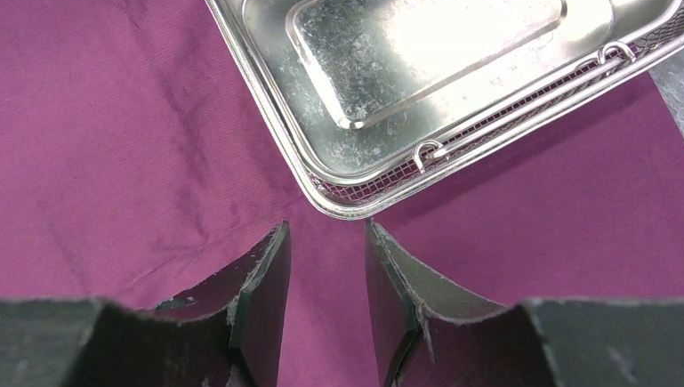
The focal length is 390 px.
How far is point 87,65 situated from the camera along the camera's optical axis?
9.92 inches

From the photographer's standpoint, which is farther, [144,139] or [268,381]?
[144,139]

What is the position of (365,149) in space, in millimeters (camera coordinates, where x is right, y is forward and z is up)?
(15, 256, 29)

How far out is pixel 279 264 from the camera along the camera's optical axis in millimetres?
114

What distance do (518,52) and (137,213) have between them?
0.277 metres

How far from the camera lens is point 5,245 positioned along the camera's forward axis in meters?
0.248

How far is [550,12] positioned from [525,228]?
5.79 inches

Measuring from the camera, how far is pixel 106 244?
25.0 centimetres

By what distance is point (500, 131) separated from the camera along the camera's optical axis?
19.8cm

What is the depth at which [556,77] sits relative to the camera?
20.8 cm

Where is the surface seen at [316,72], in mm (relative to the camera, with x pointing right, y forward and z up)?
(-17, 255, 81)

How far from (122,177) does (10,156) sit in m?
0.078

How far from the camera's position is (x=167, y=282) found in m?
0.251

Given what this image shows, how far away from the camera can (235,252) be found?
0.253 metres

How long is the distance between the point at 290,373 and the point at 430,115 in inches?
7.65

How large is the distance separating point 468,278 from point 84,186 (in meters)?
0.264

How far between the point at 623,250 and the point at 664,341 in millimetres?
285

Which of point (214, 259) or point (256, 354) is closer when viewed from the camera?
point (256, 354)

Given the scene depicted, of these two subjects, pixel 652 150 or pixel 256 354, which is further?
pixel 652 150

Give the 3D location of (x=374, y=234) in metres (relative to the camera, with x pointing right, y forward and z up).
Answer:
(0.011, 0.129, -0.014)

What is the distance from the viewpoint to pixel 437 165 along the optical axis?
0.637 ft
